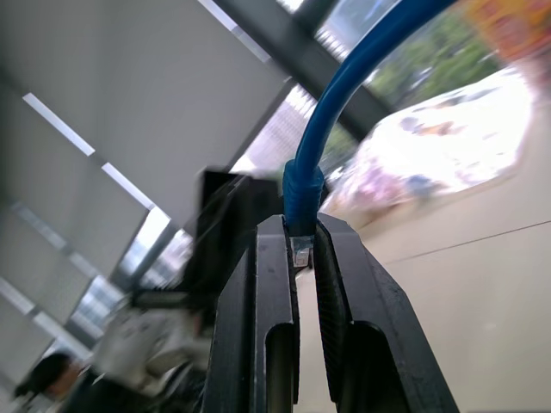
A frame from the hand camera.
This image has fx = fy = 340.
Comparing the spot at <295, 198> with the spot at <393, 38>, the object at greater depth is the spot at <295, 198>.
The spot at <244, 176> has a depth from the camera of 16.5 centimetres.
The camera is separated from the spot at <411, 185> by 45.3 centimetres.
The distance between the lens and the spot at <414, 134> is 49.5 centimetres.
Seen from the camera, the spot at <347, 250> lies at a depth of 7.5 centimetres.
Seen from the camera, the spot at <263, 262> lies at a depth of 7.1 centimetres.
